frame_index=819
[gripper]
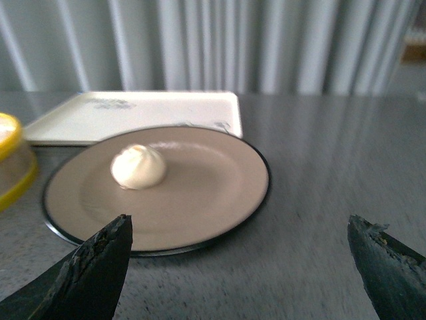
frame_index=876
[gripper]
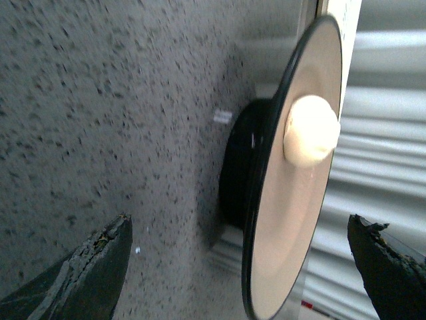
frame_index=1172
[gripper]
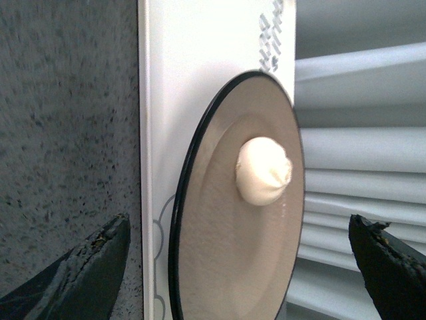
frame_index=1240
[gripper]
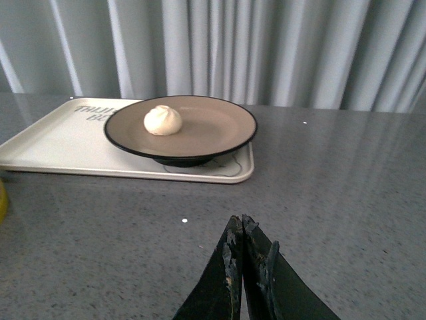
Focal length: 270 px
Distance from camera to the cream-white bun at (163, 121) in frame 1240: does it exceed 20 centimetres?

Yes.

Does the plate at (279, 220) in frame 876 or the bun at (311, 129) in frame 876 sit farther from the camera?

The plate.

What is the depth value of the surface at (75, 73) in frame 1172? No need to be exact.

14 centimetres.

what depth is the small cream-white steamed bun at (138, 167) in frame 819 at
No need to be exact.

27 centimetres.

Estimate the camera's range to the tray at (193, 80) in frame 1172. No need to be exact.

21 centimetres.

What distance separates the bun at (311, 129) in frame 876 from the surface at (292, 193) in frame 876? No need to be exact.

9 centimetres.

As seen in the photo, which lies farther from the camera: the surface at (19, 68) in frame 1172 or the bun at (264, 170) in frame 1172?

The bun at (264, 170) in frame 1172.

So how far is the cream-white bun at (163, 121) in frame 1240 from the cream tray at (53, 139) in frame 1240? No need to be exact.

21 centimetres.

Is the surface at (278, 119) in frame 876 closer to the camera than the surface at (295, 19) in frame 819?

Yes.

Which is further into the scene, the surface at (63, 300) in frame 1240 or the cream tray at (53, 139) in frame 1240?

The cream tray at (53, 139) in frame 1240.

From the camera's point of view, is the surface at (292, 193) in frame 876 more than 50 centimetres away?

No.

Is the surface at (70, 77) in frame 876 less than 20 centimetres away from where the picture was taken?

Yes.

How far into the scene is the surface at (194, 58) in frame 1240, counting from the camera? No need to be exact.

57 centimetres.

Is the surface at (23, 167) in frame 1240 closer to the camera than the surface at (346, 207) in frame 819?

No.

